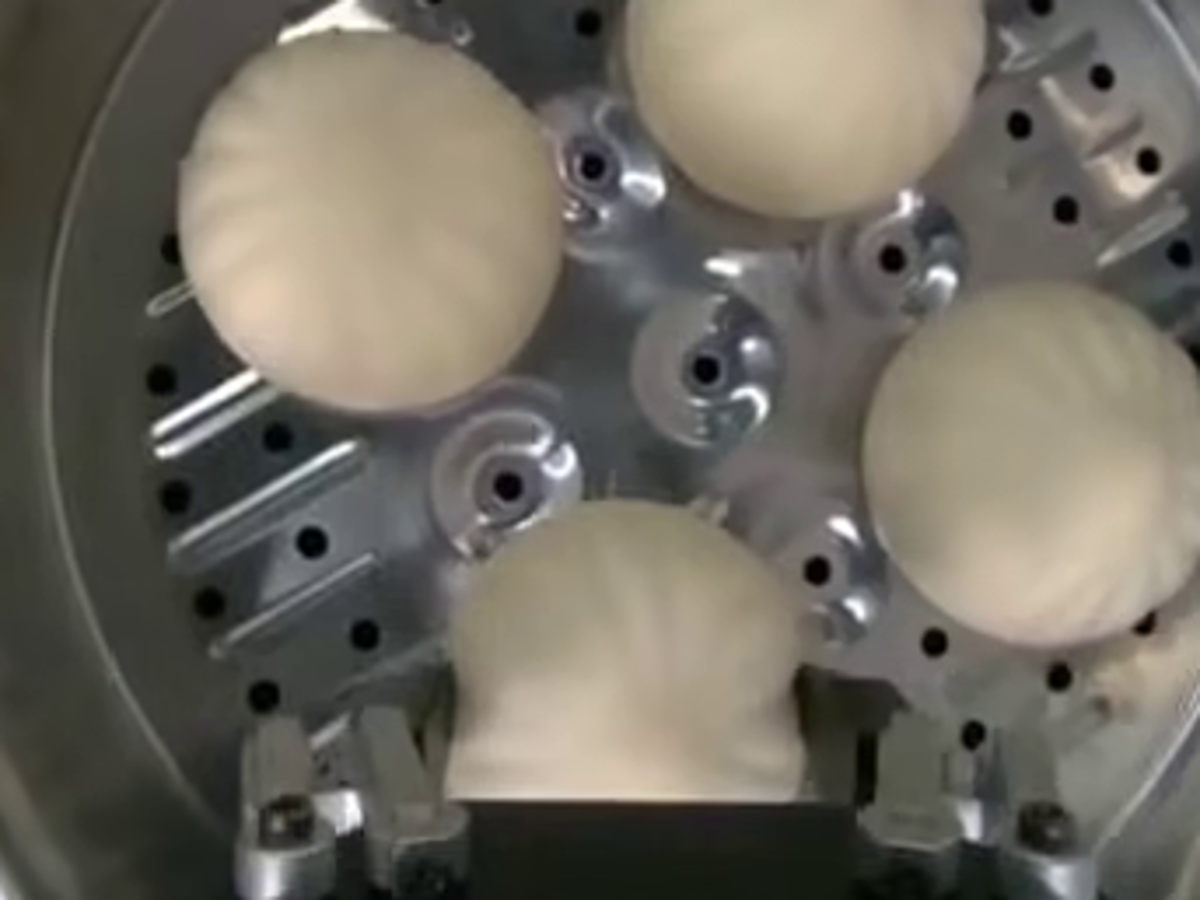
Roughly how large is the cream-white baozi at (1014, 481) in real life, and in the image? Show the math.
Actual size ≈ 6.9 cm
Endpoints: (892, 560), (1193, 368)
Apparent size = sqrt((1193 - 892)^2 + (560 - 368)^2) = 357 px
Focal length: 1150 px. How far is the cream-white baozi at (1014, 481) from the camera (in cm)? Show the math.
Distance = focal length * actual size / apparent size = 1150 * 6.9 / 357 = 22.2 cm
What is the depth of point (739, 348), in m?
0.250
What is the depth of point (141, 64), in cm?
23.7
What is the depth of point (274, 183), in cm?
20.6
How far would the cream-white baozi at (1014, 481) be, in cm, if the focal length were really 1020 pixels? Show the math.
Distance = focal length * actual size / apparent size = 1020 * 6.9 / 357 = 19.7 cm
